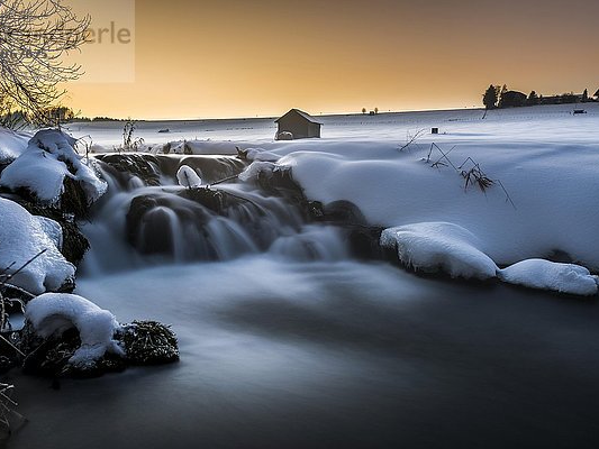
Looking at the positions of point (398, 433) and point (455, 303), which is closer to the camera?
point (398, 433)

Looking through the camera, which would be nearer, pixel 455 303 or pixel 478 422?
pixel 478 422

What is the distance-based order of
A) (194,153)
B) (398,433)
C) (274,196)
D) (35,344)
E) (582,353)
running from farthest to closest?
(194,153), (274,196), (582,353), (35,344), (398,433)

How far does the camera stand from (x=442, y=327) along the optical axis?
641 cm

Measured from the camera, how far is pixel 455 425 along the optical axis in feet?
13.4

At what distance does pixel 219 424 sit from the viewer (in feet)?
13.2

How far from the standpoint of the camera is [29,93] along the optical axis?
37.7 ft

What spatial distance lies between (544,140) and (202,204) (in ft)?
35.3

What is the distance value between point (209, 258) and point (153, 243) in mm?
1022

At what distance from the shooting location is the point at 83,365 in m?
4.58

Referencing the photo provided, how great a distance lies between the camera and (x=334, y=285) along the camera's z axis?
8.10 metres

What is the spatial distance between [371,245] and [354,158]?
421 cm

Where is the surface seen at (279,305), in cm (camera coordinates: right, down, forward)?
(-28, 114, 719)

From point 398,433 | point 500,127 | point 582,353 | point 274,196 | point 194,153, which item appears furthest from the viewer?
point 500,127

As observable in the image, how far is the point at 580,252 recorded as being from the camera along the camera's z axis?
335 inches

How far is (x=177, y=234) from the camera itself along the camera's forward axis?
9293mm

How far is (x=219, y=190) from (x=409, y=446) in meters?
7.75

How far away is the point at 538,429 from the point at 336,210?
279 inches

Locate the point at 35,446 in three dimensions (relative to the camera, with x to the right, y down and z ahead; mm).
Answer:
(-1847, 1552, 3602)

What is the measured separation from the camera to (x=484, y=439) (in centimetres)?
390

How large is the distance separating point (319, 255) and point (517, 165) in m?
5.07

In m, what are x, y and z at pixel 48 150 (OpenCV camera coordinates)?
(-4.17, -1.23, 8.58)

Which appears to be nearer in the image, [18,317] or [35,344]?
[35,344]
